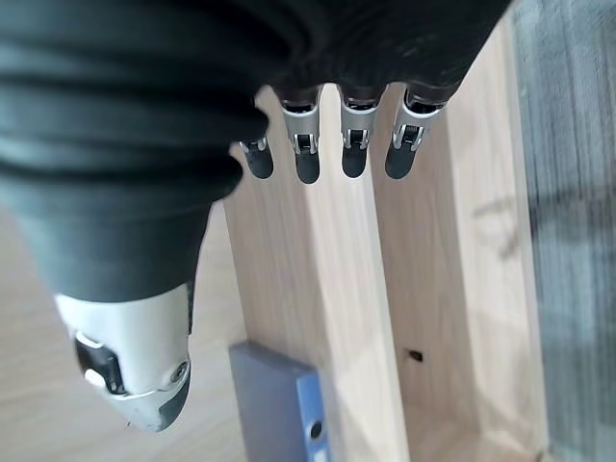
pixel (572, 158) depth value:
0.500 metres
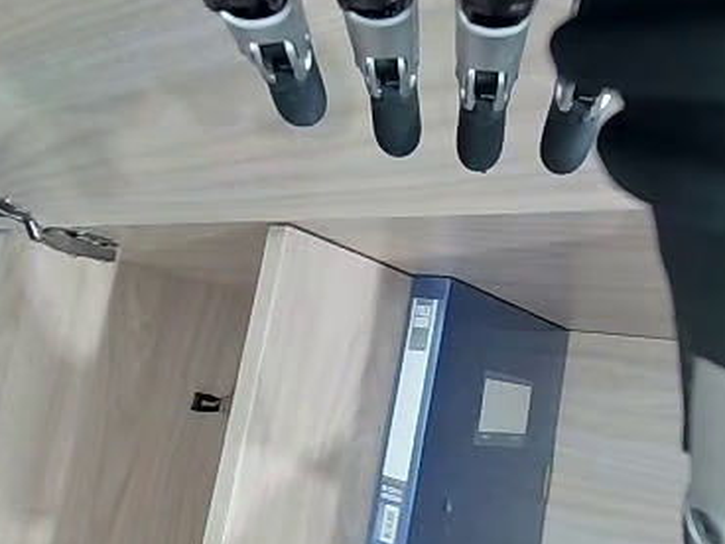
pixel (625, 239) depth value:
0.267 metres
